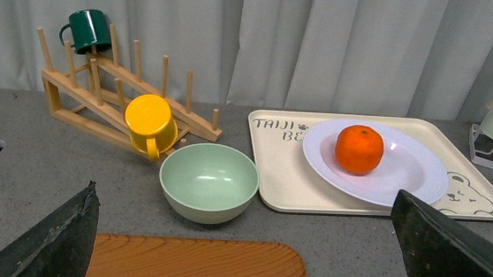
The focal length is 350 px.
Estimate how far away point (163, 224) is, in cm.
47.3
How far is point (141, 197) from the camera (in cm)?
51.5
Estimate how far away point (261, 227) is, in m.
0.477
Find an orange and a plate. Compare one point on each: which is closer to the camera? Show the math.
Orange: pixel (360, 149), depth ~ 53.8 cm
Plate: pixel (408, 174), depth ~ 59.3 cm
Depths: 53.8 < 59.3
Answer: orange
